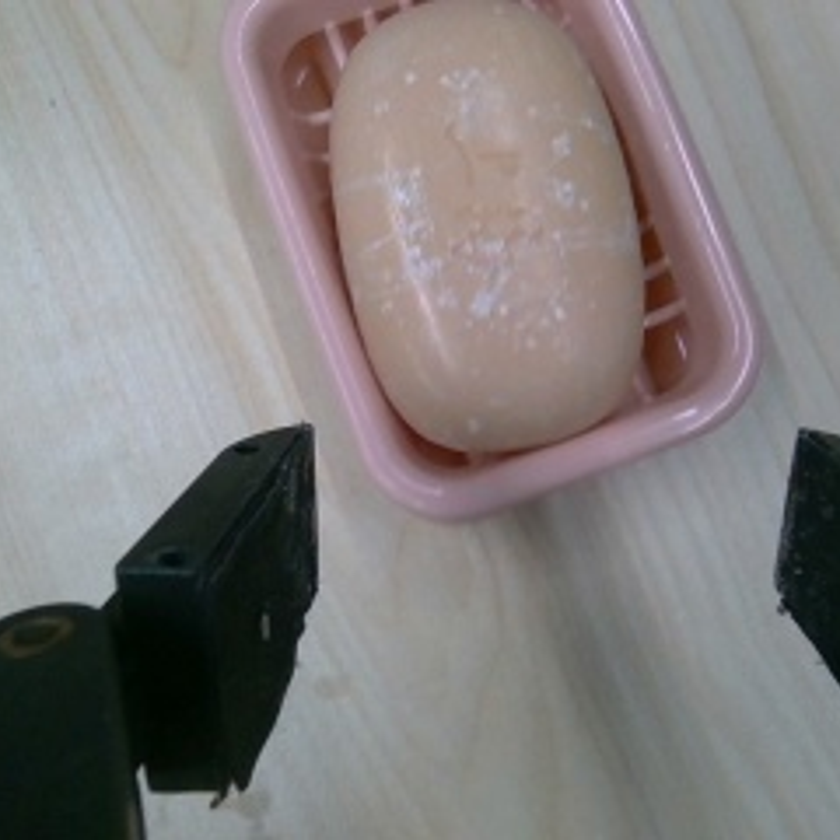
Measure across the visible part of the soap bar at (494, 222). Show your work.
Physical span ≈ 5.7 cm
Endpoints: (345, 254), (632, 193)
Span in pixels = √((632 - 345)² + (254 - 193)²) = 293 px
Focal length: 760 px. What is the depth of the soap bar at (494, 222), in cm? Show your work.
Distance = focal length · physical span / span in pixels = 760 · 5.7 / 293 = 14.8 cm
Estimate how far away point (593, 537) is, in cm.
18.0
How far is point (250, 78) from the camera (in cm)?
15.4
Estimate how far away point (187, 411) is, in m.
0.181
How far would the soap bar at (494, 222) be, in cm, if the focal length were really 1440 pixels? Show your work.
Distance = focal length · physical span / span in pixels = 1440 · 5.7 / 293 = 28.0 cm
